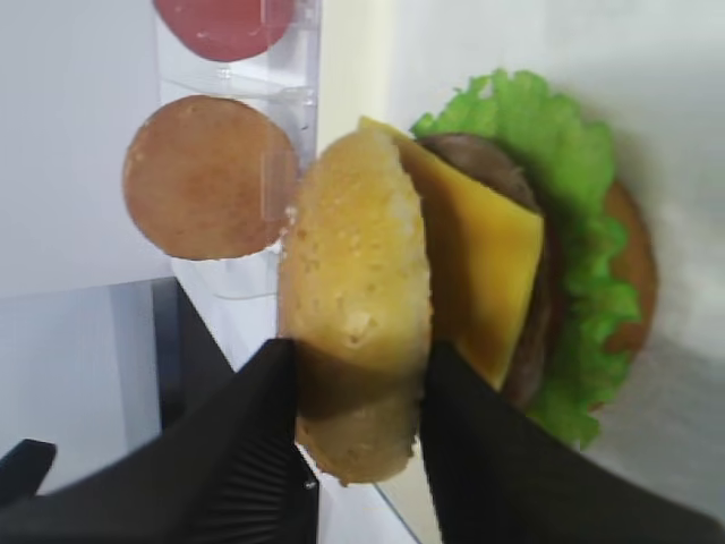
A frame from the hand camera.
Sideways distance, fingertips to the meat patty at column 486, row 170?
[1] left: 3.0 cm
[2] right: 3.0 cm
[2] right: 3.0 cm
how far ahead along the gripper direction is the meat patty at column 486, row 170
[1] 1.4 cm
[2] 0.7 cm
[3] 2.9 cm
[3] 2.9 cm
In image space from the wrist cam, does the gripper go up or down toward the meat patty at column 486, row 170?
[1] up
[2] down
[1] up
